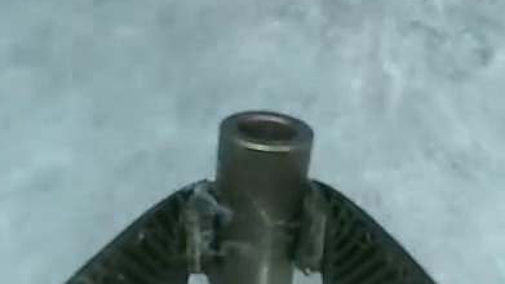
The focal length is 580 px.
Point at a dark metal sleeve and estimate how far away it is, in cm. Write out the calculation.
Location: (262, 183)
Endpoints: (221, 203), (301, 212)
Size in the image = sqrt((301 - 221)^2 + (212 - 203)^2) = 81 px
Physical size ≈ 1.5 cm
Depth = focal length * physical size / size in the image = 580 * 1.5 / 81 = 10.7 cm
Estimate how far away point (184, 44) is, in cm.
15.0
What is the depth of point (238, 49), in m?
0.15
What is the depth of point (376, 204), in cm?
16.1
